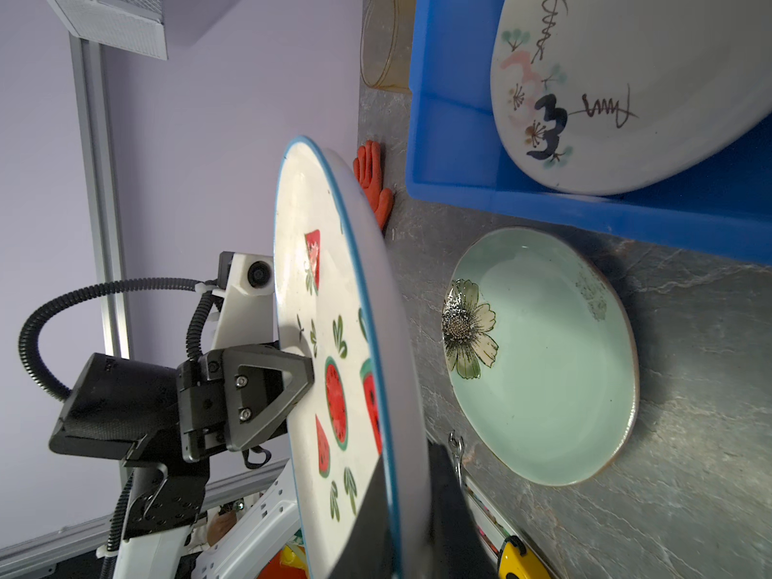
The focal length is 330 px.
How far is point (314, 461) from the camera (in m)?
0.194
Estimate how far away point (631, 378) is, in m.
0.204
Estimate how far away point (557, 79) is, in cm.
23.9
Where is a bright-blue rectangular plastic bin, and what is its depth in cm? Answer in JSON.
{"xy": [771, 203], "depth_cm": 15.8}
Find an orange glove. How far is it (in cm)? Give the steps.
Pixel: (369, 175)
Edges: (363, 145), (384, 226)
Apparent span = √((384 − 363)² + (226 − 145)²) = 84 px
Real span ≈ 14.1 cm
Distance from the camera = focal length × real span ÷ apparent span = 330 × 14.1 ÷ 84 = 55.4 cm
